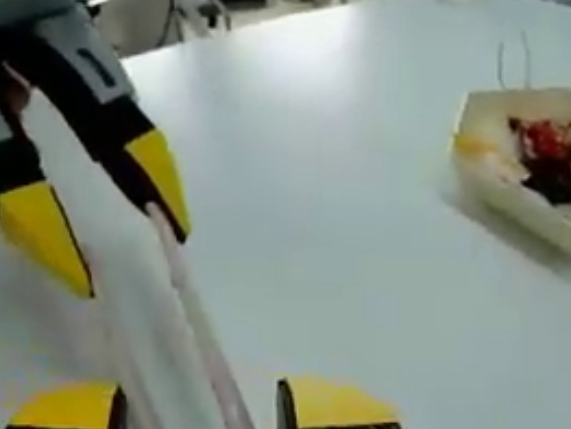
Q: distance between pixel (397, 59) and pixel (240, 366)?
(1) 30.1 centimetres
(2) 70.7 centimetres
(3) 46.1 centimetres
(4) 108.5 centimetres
(3) 46.1 centimetres
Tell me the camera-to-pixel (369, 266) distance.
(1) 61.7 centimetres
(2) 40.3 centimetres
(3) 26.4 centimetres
(3) 26.4 centimetres
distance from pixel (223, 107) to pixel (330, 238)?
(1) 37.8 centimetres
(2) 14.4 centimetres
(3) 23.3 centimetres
(3) 23.3 centimetres
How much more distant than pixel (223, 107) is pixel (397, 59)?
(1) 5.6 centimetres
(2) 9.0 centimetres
(2) 9.0 centimetres
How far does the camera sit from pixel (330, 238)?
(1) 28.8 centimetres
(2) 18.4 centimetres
(1) 28.8 centimetres
